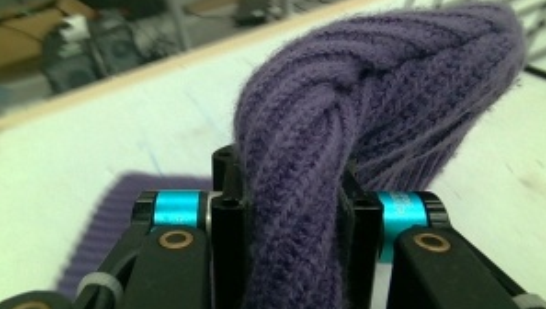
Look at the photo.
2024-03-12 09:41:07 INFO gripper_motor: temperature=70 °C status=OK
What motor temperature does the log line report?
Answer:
The log line reports a motor temperature of 70 °C.
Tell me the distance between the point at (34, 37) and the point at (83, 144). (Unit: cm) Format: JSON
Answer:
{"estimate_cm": 221.2}
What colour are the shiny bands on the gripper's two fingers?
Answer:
The shiny bands on the gripper's fingers are bright blue.
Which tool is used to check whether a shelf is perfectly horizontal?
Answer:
A spirit level
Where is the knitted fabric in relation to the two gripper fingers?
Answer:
The knitted fabric is between the two gripper fingers.
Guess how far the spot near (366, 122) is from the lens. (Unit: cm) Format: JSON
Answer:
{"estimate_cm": 9.9}
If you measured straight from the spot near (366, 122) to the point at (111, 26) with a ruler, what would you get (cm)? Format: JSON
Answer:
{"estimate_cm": 163.7}
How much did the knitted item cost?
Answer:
The photo can't tell me what the knitted item cost.
